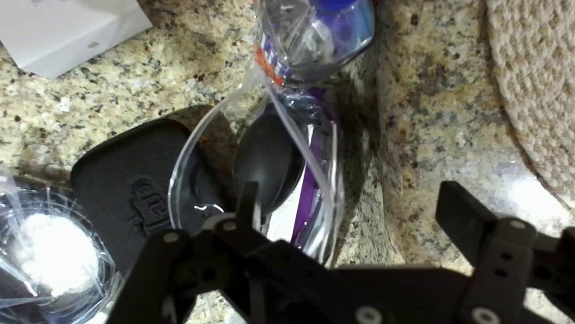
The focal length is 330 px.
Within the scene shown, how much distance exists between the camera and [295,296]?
80 millimetres

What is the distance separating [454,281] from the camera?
9.0 cm

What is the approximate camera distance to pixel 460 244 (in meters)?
0.14

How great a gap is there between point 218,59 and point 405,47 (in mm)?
172

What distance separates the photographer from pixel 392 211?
23.4 cm

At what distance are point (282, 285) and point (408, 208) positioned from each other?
165mm

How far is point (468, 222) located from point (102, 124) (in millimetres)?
298

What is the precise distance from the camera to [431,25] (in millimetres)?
218

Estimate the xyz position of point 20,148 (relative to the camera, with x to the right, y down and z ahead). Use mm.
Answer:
(-235, -13, 288)

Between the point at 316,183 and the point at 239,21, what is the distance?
17.1 centimetres

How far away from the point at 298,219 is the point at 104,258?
0.16m

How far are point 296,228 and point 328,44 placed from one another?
154mm

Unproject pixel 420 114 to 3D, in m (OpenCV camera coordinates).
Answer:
(0.088, -0.032, 0.222)

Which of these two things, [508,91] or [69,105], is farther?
[69,105]

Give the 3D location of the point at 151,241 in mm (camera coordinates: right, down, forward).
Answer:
(-44, 25, 105)

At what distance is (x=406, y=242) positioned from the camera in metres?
0.23

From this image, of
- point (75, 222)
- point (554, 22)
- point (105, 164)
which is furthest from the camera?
point (75, 222)

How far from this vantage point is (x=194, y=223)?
0.855 feet

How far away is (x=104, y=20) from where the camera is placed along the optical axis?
9.82 inches

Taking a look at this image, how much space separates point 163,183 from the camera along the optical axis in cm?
25.4

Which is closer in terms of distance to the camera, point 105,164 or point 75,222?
point 105,164

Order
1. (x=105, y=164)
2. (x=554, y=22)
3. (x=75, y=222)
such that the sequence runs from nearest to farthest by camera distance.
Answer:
(x=554, y=22)
(x=105, y=164)
(x=75, y=222)

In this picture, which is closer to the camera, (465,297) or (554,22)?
(465,297)
